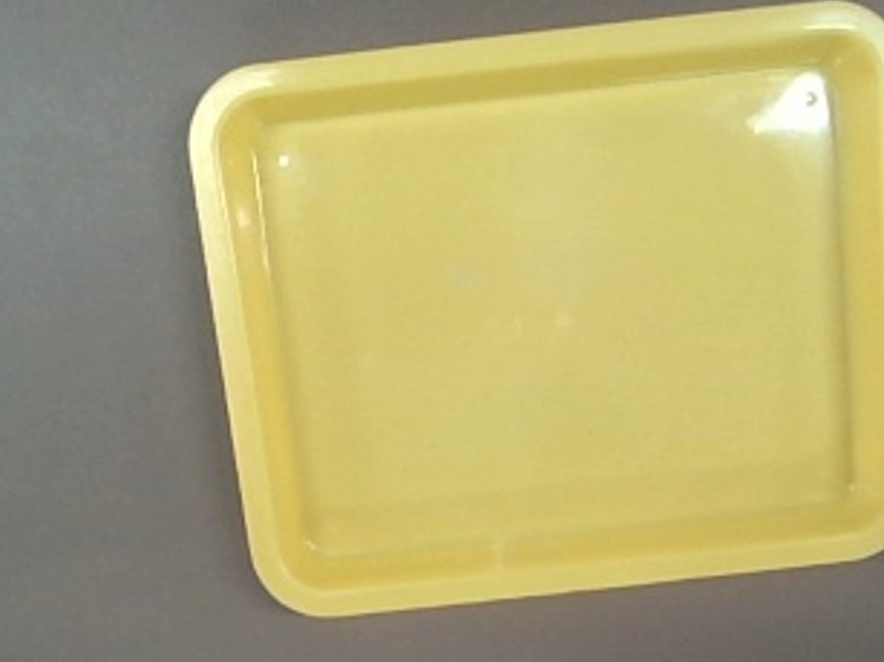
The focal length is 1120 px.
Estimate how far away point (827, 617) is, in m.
0.586
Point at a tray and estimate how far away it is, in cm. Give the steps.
Location: (565, 295)
Endpoints: (539, 31), (600, 587)
Span in the image = sqrt((600 - 539)**2 + (587 - 31)**2) = 559 px
True span ~ 26.5 cm
Depth = focal length * true span / span in the image = 1120 * 26.5 / 559 = 53.1 cm
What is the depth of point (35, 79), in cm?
53.2
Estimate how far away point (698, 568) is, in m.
0.557
